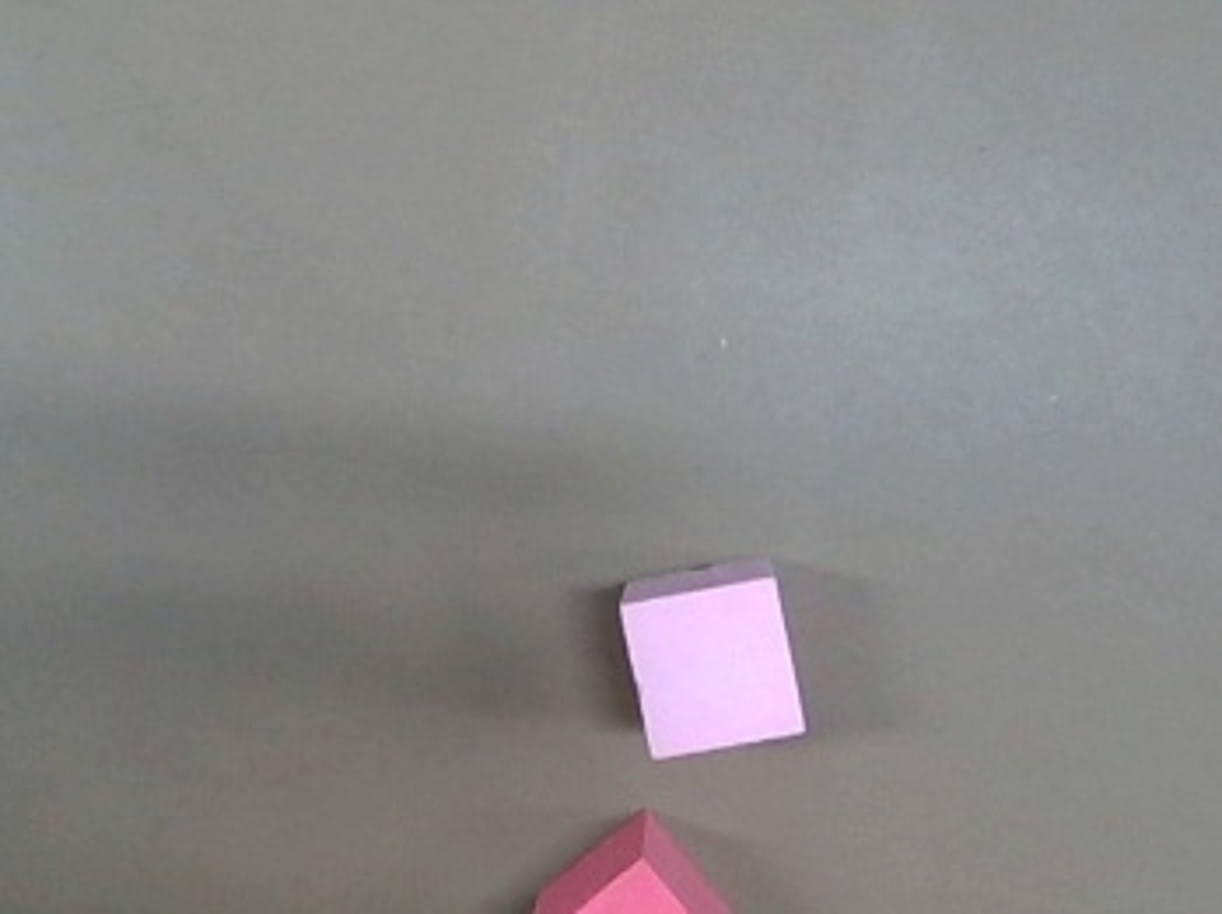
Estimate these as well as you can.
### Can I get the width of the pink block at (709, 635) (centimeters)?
5.9 cm

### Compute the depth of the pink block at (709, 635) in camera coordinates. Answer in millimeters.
508 mm

